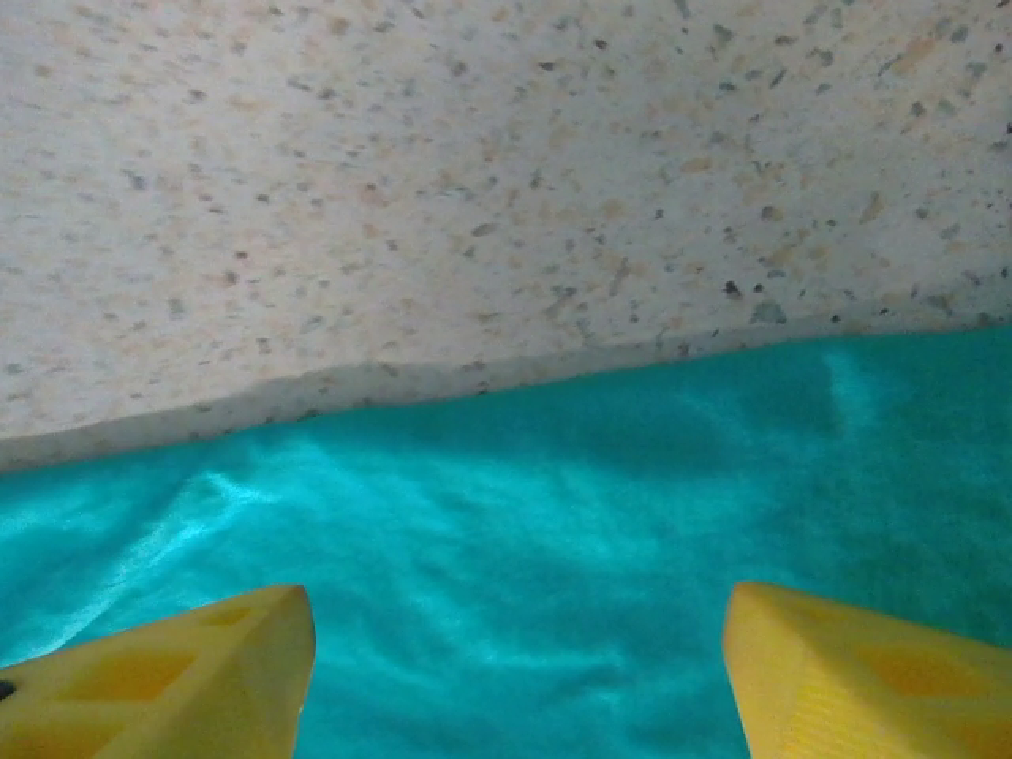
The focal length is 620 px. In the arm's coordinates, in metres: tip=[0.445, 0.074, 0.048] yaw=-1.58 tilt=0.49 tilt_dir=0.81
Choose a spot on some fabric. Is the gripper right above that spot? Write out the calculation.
Fabric: at (517, 560)
Where the gripper would land: (569, 547)
Error right in the image: about -0.011 m
Error up in the image: about -0.004 m
Image right, in the arm's axes = (cos(yaw), sin(yaw)) = (cos(-1.58), sin(-1.58)) = (-0.009, -1.000)
Image up, in the arm's axes = (-sin(yaw), cos(yaw)) = (1.000, -0.009)
Move = error right * image right + error up * image up = -0.011 * (-0.009, -1.000) + (-0.004) * (1.000, -0.009) = (-0.004, 0.011) m
Goal = tip + move = (0.445, 0.074) + (-0.004, 0.011) = (0.441, 0.085) m
Distance to move = sqrt((-0.004)^2 + 0.011^2) = 0.012 m
Lined up (within 0.02 m)? 0.012 < 0.02, so yes
